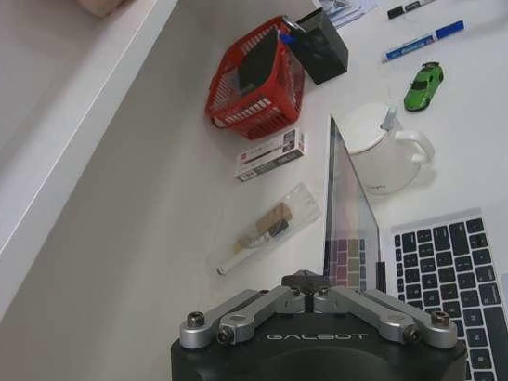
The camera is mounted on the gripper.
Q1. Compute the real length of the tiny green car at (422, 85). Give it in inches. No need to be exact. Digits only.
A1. 3

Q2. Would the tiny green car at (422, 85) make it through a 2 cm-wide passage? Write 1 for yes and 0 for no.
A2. 0

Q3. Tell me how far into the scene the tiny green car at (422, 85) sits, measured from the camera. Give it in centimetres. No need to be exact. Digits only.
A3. 55

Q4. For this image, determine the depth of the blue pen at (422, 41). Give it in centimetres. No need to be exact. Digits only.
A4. 62

